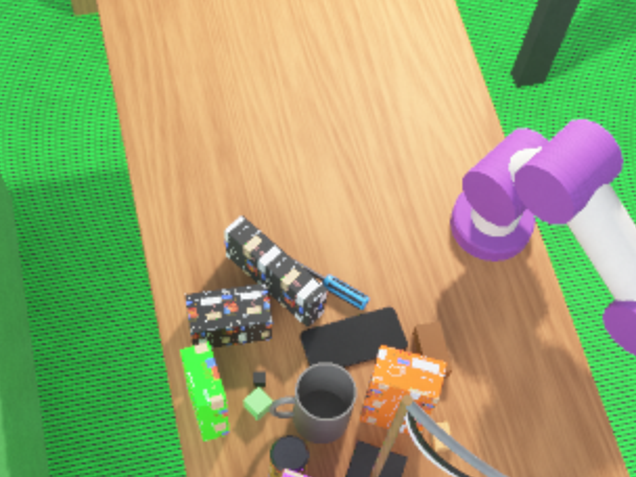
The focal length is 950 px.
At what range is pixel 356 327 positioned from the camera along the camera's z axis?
1479 millimetres

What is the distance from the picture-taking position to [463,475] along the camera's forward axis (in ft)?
3.972

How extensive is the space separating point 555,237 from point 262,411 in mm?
1371

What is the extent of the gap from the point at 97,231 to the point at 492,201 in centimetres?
131.6

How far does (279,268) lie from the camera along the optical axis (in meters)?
1.436

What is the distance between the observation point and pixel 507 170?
140.7cm

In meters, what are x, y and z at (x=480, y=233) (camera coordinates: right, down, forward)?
(0.261, -0.008, 1.543)

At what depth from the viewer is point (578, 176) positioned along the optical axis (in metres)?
1.298

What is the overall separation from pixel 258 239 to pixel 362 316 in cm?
20.4

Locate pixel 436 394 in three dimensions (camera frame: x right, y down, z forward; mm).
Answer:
(158, 208, 1261)

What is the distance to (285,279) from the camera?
1.429 metres

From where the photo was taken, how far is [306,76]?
1716 mm

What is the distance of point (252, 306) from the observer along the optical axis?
141.9 cm
